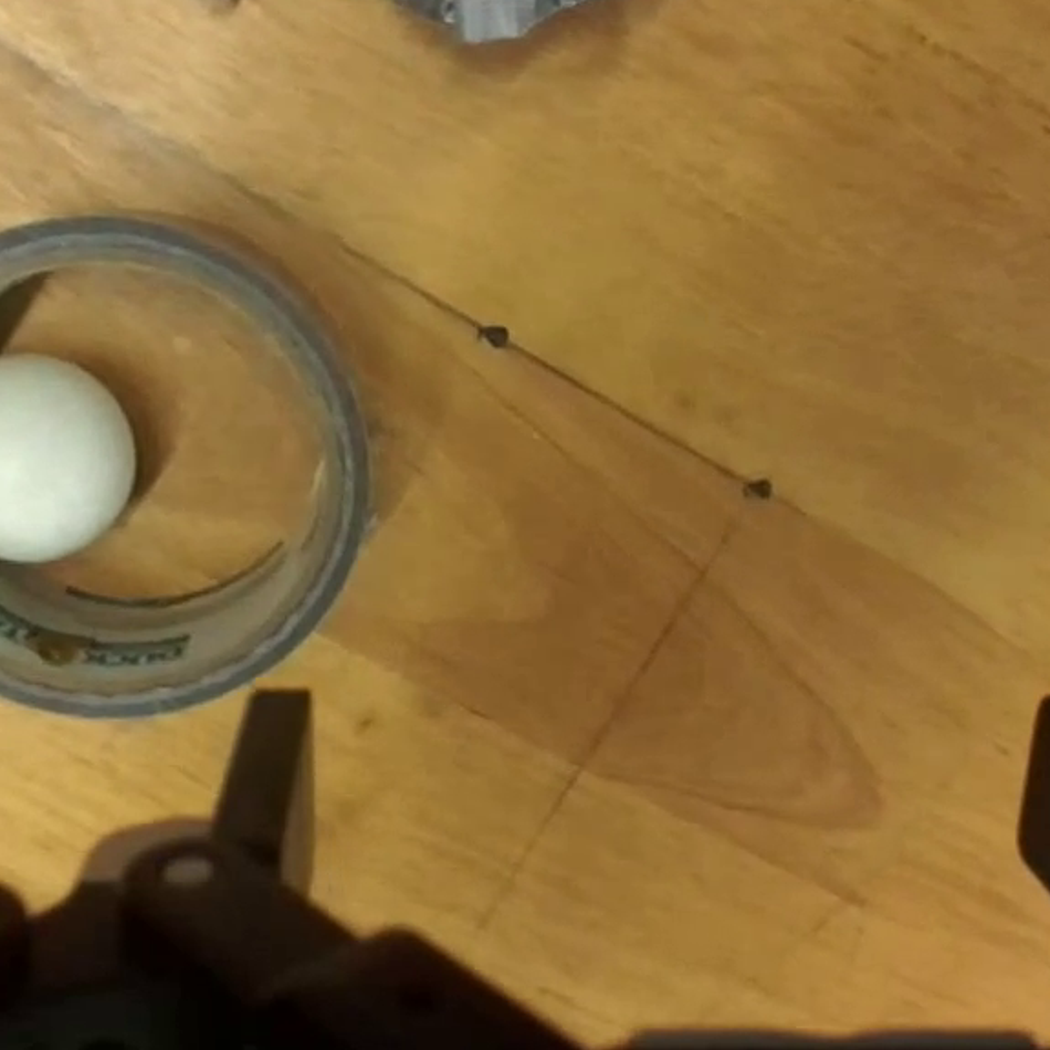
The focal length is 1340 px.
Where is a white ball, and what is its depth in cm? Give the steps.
Position in the image: (22, 430)
Edges: (28, 355), (28, 561)
Span in pixels = 561 - 355 = 206 px
Real span ≈ 3.9 cm
Depth = focal length * real span / span in pixels = 1340 * 3.9 / 206 = 25.4 cm
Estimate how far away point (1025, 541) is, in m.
0.304
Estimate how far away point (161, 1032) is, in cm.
11.4
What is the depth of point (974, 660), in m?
0.311
